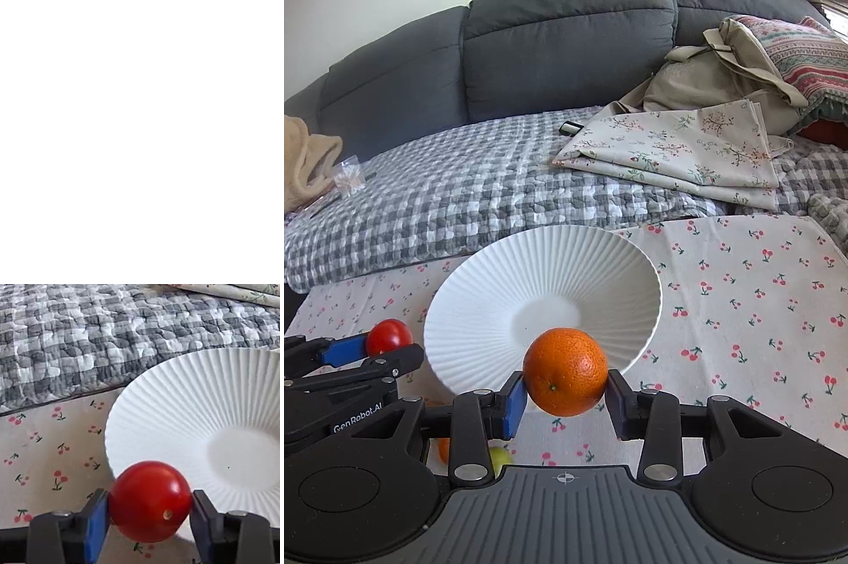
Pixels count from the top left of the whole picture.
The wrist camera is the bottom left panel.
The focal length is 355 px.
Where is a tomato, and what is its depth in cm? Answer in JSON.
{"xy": [150, 500], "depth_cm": 13.4}
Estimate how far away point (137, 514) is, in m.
0.134
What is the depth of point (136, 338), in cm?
36.5
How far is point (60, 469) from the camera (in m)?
0.282
